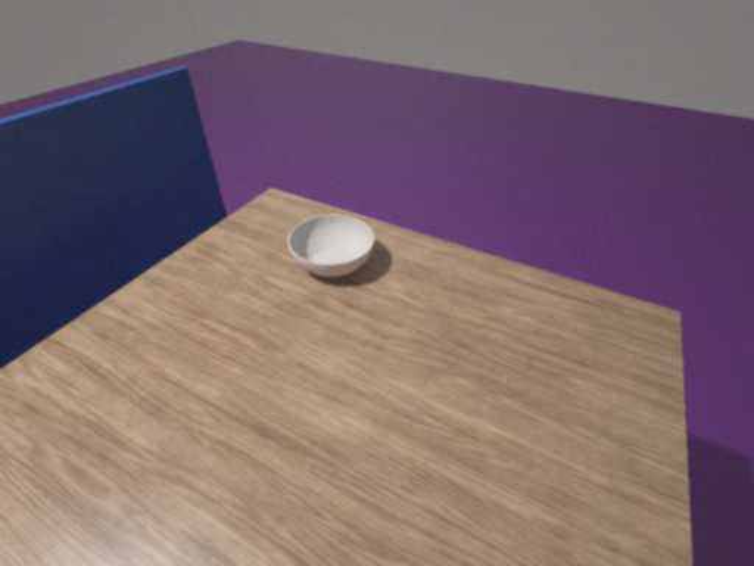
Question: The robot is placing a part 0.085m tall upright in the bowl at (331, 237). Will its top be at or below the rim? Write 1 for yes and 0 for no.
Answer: 0

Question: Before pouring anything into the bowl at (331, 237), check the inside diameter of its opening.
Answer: 0.160m

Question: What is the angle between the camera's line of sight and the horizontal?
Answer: 42°

